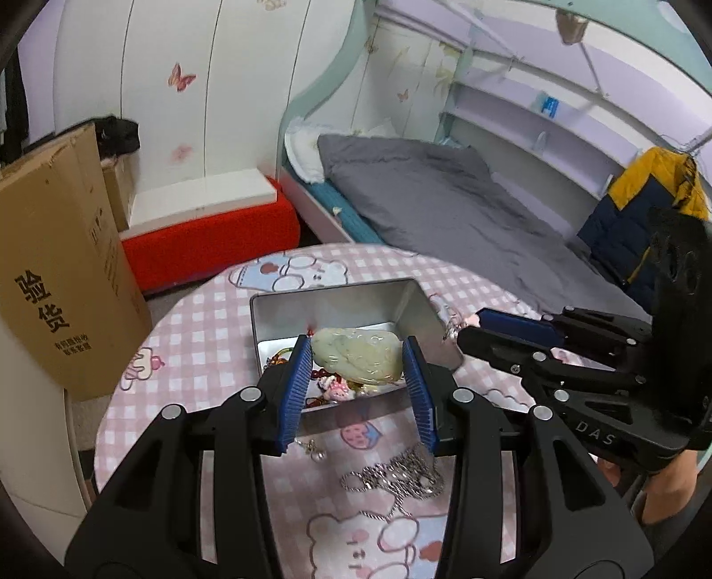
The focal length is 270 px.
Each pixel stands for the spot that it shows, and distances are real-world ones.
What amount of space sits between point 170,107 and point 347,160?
2.706 feet

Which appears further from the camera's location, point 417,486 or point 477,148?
point 477,148

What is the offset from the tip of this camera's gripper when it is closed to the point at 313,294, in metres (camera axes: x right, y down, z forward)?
(-0.034, -0.020, 0.081)

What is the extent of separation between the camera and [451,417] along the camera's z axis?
7.0 centimetres

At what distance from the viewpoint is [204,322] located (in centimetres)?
23.4

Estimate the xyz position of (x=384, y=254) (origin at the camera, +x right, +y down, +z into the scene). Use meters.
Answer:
(0.036, -0.027, 0.369)

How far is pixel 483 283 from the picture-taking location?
37.4 cm

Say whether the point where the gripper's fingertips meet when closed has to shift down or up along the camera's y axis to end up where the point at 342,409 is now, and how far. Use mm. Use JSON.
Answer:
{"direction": "down", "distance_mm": 49}

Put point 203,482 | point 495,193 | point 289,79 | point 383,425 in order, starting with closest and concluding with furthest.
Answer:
point 203,482
point 383,425
point 289,79
point 495,193

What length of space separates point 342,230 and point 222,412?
0.902 meters

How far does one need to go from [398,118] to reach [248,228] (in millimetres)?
1129

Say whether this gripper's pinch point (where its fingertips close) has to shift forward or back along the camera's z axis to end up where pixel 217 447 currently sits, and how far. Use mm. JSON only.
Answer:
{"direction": "back", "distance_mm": 79}

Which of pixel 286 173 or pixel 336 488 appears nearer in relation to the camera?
pixel 336 488

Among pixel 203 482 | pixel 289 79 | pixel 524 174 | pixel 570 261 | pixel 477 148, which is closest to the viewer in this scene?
pixel 203 482

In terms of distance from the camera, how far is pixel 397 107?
56.07 inches

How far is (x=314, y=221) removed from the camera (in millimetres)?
1099

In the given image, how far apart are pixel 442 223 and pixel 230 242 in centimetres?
81.5

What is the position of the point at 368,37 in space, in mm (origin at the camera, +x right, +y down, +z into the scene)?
(54, -1201, 1011)

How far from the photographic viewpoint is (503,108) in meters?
1.298

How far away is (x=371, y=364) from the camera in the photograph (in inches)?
4.48

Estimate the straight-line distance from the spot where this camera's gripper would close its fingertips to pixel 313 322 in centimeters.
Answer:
11.5

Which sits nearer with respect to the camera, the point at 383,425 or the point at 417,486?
the point at 417,486

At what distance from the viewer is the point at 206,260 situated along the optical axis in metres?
1.005

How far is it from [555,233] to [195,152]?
1778 mm

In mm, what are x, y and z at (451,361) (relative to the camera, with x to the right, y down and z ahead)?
(72, 67, 196)

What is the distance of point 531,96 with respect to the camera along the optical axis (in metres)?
1.113

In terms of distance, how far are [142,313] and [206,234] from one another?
1.320 feet
